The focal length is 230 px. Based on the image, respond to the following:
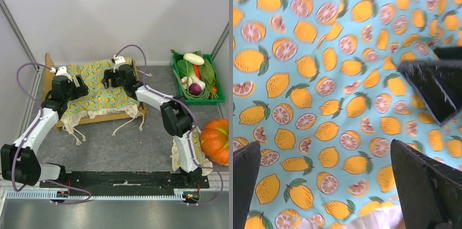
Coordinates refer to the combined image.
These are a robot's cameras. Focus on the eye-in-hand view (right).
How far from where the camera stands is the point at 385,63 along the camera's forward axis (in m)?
0.244

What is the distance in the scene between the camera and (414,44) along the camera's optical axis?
0.276 metres

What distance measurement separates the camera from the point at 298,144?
205 mm

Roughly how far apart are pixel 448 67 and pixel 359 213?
158mm

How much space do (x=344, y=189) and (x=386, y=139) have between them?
6.2 cm

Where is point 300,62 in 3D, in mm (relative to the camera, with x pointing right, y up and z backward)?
(-43, 48, -204)

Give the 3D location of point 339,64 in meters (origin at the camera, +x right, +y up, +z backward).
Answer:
(-0.008, 0.049, -0.222)

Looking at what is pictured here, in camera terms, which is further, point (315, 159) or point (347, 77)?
point (347, 77)

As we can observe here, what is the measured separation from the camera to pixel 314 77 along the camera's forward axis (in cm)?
21.1

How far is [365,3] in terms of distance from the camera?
0.757 ft

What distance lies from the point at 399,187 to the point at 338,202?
0.082 m

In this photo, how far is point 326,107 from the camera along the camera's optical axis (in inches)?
8.49

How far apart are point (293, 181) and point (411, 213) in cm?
10.7

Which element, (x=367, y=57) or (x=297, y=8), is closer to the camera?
(x=297, y=8)

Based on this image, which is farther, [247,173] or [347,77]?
[347,77]

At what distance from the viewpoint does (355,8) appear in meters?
0.227

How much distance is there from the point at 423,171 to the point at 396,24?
199 millimetres

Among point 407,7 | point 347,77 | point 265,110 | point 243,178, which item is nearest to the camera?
point 243,178

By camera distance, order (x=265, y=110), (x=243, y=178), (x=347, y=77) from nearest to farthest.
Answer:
(x=243, y=178) → (x=265, y=110) → (x=347, y=77)

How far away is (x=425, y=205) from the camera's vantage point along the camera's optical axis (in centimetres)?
10.0

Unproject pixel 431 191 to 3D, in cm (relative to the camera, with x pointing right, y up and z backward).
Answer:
(3.4, -3.1, -9.4)

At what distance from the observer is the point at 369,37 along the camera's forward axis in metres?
0.239

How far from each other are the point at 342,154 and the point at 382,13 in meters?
0.154
